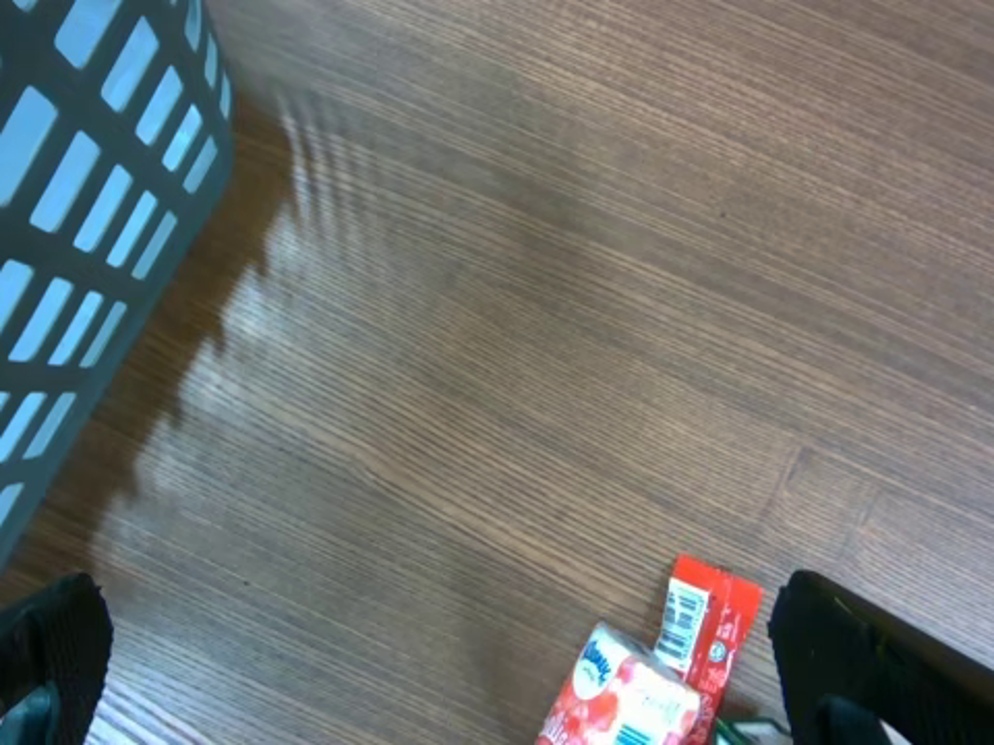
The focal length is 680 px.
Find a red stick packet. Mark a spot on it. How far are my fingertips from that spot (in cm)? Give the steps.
Where the fingertips would meet: at (438, 612), depth ≈ 9.5 cm
Red stick packet: at (713, 603), depth ≈ 27.1 cm
Ahead = object depth - fingertip depth = 27.1 - 9.5 = 17.6 cm
Right of the fingertips ≈ 11.0 cm
Down from the fingertips ≈ 5.9 cm
Straight-line distance = √(ahead² + right² + down²) = √(17.6² + 11.0² + 5.9²) = 21.6 cm
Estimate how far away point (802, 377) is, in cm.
28.6
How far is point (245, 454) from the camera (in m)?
0.283
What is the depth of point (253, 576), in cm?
27.8
